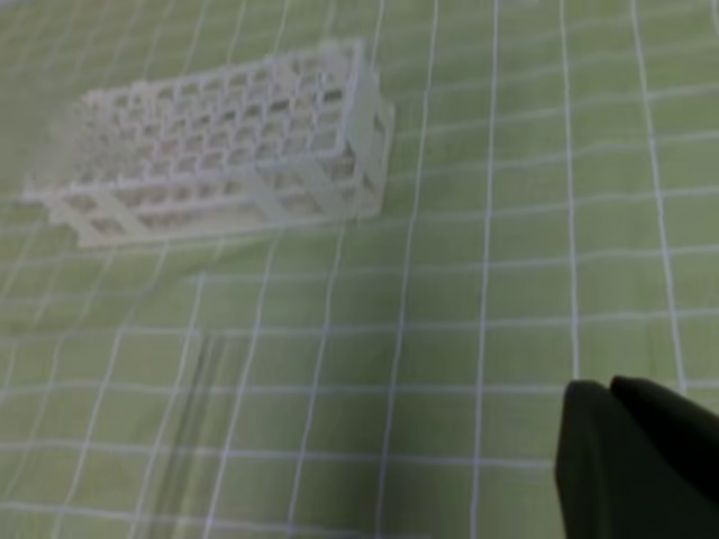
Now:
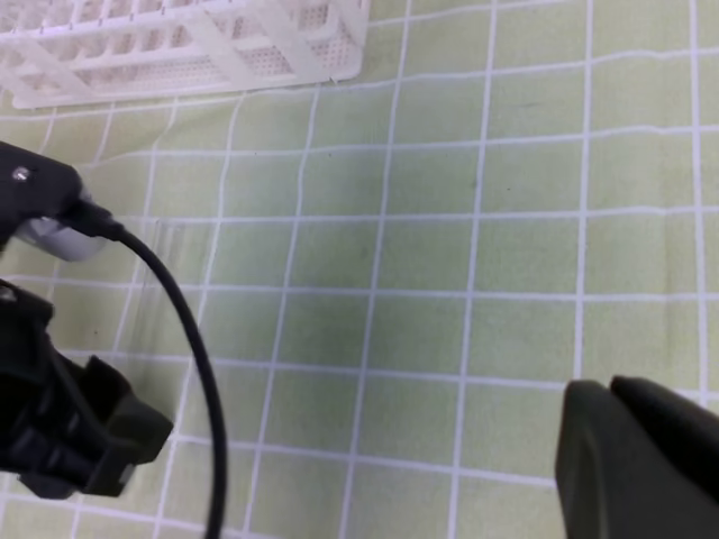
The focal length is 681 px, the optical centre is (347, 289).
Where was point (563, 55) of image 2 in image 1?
[549, 198]
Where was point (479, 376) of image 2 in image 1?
[490, 458]
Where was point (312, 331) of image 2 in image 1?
[338, 425]
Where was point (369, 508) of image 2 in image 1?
out of view
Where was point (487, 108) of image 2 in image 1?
[487, 239]
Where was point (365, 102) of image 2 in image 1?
[385, 236]
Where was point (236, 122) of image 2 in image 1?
[274, 254]
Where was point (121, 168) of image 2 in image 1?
[171, 292]
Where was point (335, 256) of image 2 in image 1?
[359, 360]
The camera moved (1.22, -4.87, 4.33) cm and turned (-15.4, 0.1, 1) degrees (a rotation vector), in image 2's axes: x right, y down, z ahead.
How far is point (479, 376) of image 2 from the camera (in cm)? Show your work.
Same point in image 1: (490, 458)
Lens distortion: small
With the camera's turn undone = (490, 458) rotated by (15.4, -0.1, -1) degrees = (486, 269)
Parallax in y = 269 - 376 = -107 px
Pixels from centre = 269 - 289 = -20 px
Depth = (focal length · move down - pixels from centre · move ahead) / parallax = (681 · (-4.87) - (-20) · 4.33) / (-107) = (-3316.47 - (-86.6)) / (-107) = -3229.87 / (-107) = 30.2 cm
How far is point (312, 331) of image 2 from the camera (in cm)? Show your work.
Same point in image 1: (338, 425)
Lens distortion: small
With the camera's turn undone = (338, 425) rotated by (15.4, -0.1, -1) degrees = (338, 240)
Parallax in y = 240 - 331 = -91 px
Pixels from centre = 240 - 289 = -49 px
Depth = (focal length · move down - pixels from centre · move ahead) / parallax = (681 · (-4.87) - (-49) · 4.33) / (-91) = (-3316.47 - (-212.17)) / (-91) = -3104.3 / (-91) = 34.1 cm
